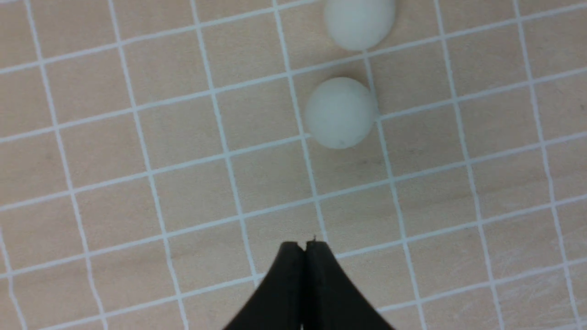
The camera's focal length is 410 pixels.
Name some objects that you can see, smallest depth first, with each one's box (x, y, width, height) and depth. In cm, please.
- white ball: [305, 77, 73, 72]; 21.8 cm
- white ball: [324, 0, 71, 51]; 22.0 cm

